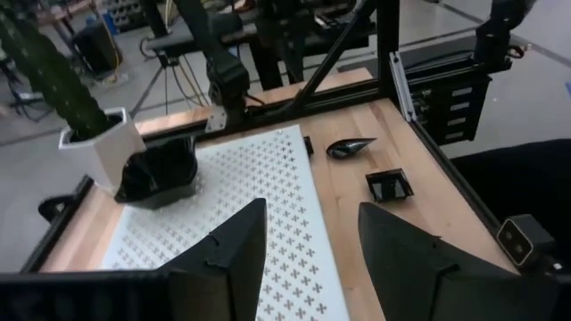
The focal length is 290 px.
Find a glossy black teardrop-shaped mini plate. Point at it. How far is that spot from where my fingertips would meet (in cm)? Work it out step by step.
Where the fingertips would meet: at (314, 213), depth ≈ 11.0 cm
Glossy black teardrop-shaped mini plate: at (343, 148), depth ≈ 55.6 cm
Forward = object depth - fingertip depth = 55.6 - 11.0 = 44.6 cm
Right of the fingertips ≈ 9.7 cm
Down from the fingertips ≈ -4.7 cm
Straight-line distance = √(forward² + right² + down²) = √(44.6² + 9.7² + (-4.7)²) = 45.9 cm
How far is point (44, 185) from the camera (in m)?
2.17
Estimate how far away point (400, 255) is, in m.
0.07
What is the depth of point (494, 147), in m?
1.58
